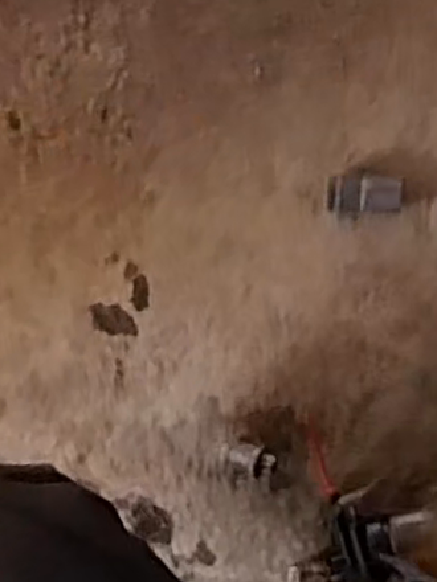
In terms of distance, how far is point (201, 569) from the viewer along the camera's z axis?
81.4 centimetres

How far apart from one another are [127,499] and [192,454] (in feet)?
0.238

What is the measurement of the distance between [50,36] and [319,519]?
1.540ft

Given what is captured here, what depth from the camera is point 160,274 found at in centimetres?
81.1

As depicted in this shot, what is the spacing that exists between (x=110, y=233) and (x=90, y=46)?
0.504ft

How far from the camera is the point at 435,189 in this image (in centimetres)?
78.6

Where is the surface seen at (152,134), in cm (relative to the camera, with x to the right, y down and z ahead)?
(-5.5, -12.9, 80.3)

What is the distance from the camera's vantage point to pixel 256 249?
2.631 feet

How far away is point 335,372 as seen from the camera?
79.5cm

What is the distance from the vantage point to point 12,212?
0.814m

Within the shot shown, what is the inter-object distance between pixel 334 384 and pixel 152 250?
19.4cm

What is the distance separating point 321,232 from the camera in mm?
796

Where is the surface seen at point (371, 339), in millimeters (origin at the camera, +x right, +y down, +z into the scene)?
(130, 42, 792)

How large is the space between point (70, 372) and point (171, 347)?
9.2 centimetres

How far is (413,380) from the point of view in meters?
0.788

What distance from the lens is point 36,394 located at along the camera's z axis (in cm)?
82.2

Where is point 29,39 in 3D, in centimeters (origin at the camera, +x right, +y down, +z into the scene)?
(-15.8, -20.8, 81.5)

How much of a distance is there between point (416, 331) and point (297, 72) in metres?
0.235
